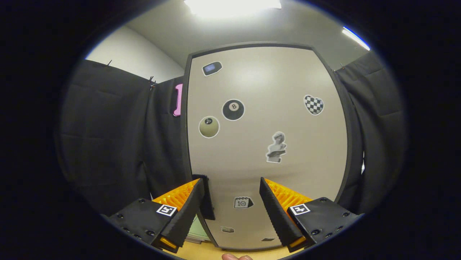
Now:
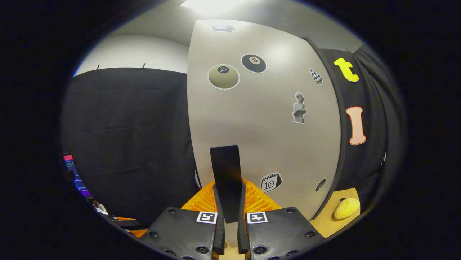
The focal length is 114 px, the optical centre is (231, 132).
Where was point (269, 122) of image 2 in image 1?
[225, 160]
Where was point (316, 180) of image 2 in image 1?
hidden
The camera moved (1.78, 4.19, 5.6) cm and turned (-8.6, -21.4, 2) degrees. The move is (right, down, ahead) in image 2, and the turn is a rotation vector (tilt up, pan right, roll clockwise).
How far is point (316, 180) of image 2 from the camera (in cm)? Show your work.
In image 1: hidden, so can't triangulate
Depth ≈ 18.3 cm
